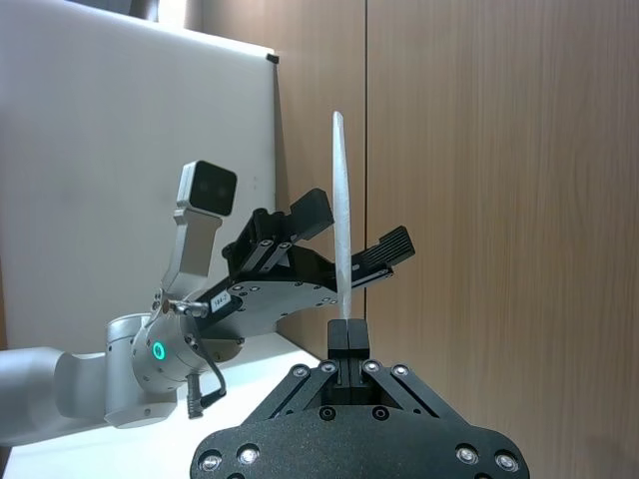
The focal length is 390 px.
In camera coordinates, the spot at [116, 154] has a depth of 0.76 metres.
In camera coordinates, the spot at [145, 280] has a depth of 0.82 metres.
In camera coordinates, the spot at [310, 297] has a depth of 0.25 metres.
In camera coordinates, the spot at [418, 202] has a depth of 0.55 metres.
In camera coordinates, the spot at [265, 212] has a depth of 0.19 metres.
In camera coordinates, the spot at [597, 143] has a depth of 0.35 metres.
